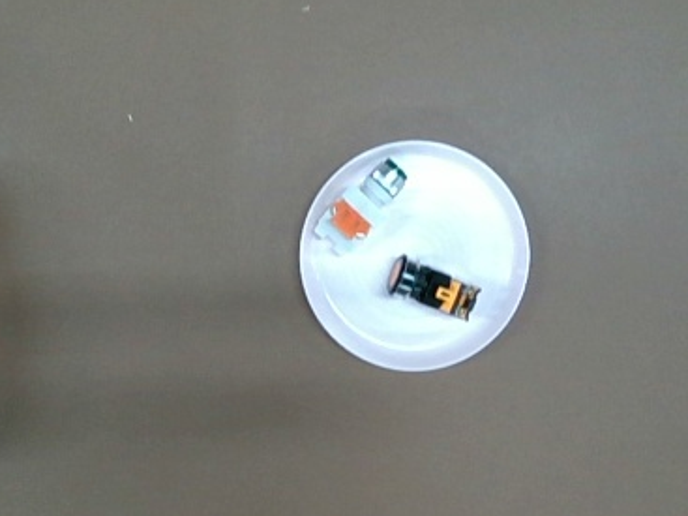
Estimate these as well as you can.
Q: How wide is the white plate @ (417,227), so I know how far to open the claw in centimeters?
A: Best guess: 18.9 centimeters.
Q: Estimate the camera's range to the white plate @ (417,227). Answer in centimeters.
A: 59.6 centimeters or so.
